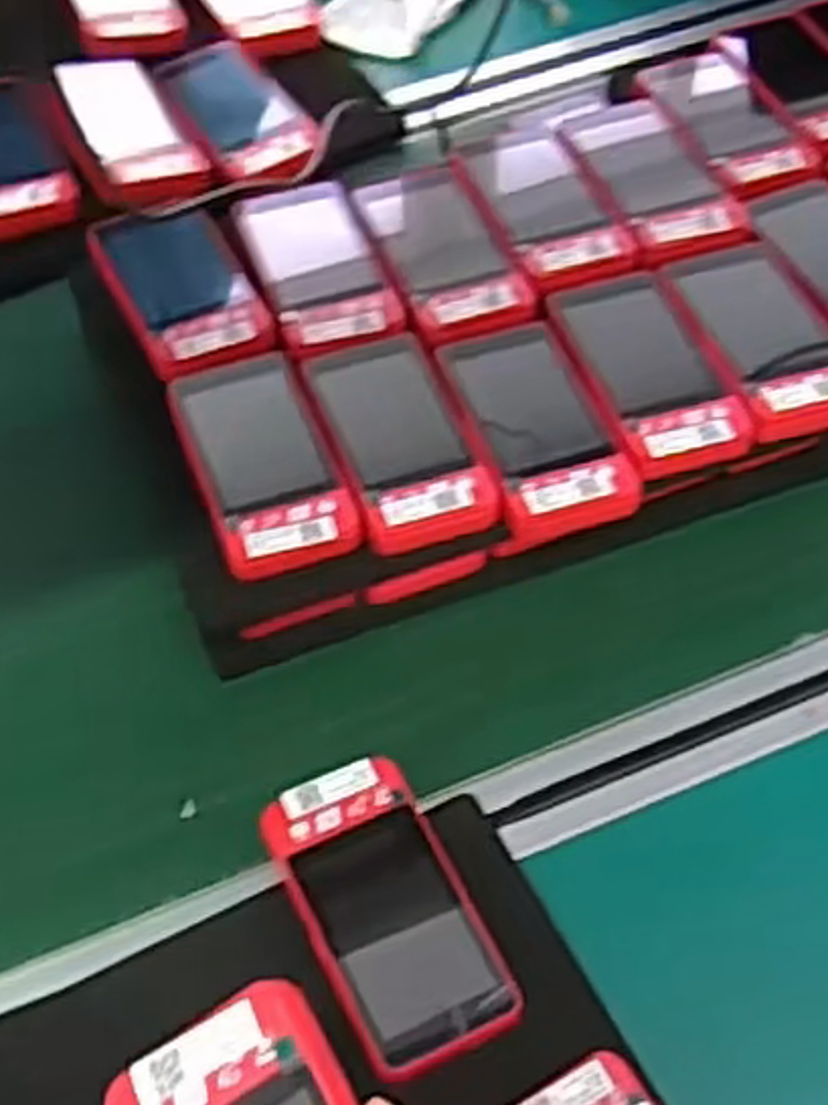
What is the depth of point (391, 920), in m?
0.532
